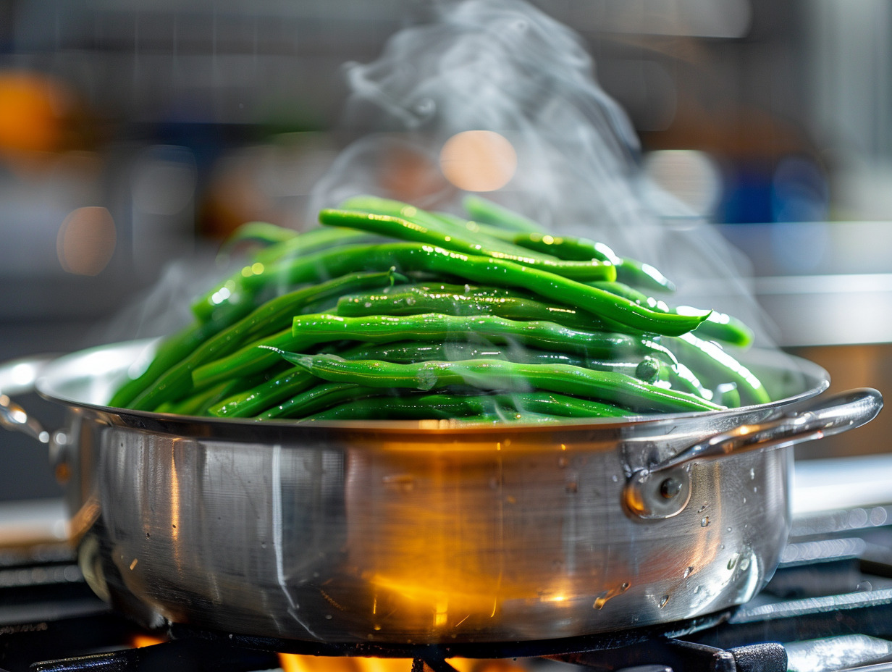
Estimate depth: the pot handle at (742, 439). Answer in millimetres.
334 millimetres.
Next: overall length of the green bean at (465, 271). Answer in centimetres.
I'd put the green bean at (465, 271) at 16.0 centimetres.
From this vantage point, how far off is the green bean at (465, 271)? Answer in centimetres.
Looks like 39.3 centimetres.
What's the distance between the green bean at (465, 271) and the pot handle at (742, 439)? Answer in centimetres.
I get 10.4 centimetres.
